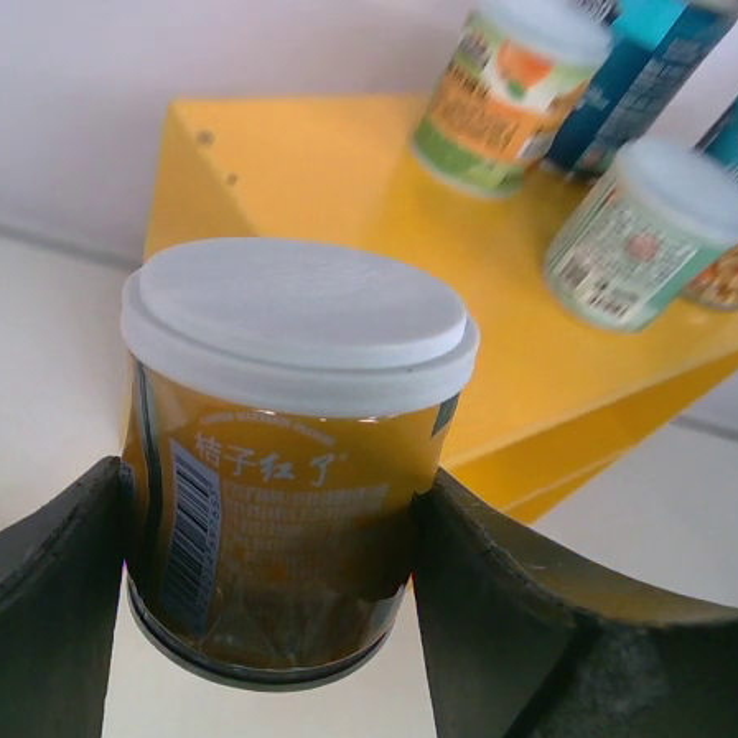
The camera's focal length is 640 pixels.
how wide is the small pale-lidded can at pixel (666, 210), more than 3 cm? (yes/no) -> yes
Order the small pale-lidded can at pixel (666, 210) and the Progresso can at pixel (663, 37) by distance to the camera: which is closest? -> the small pale-lidded can
